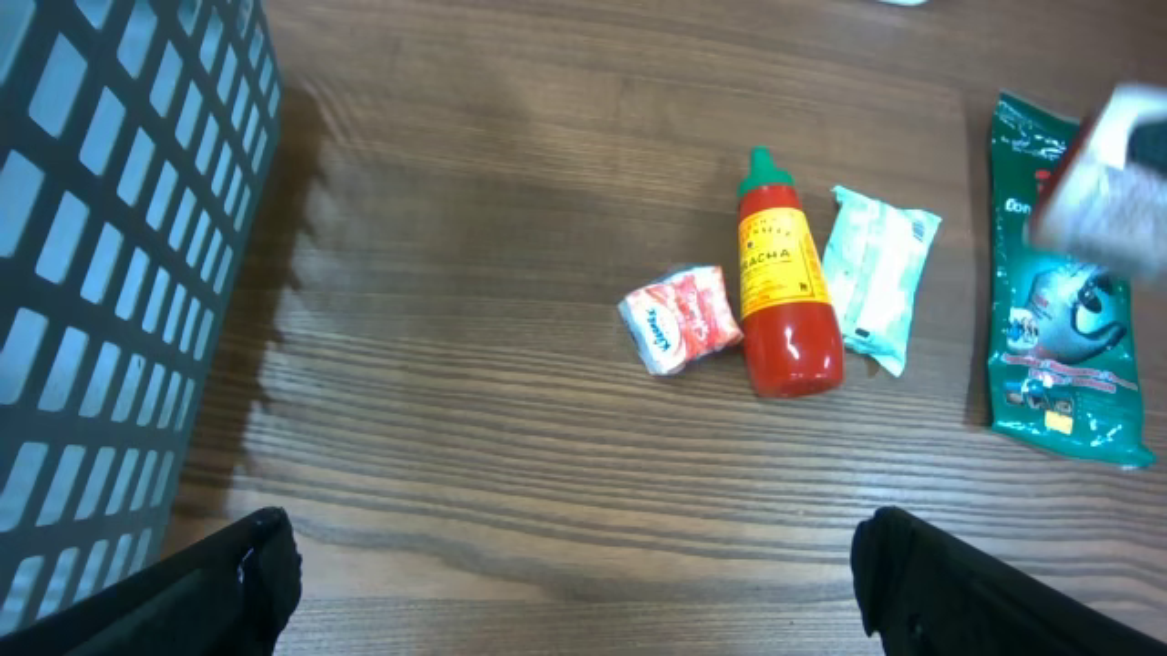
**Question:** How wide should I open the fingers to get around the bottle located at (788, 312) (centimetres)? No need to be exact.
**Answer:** 5 cm

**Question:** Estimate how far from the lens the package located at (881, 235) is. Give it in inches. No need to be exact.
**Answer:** 16 in

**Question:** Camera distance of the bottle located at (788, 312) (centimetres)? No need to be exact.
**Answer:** 36 cm

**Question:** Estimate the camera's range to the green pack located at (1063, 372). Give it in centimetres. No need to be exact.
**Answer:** 44 cm

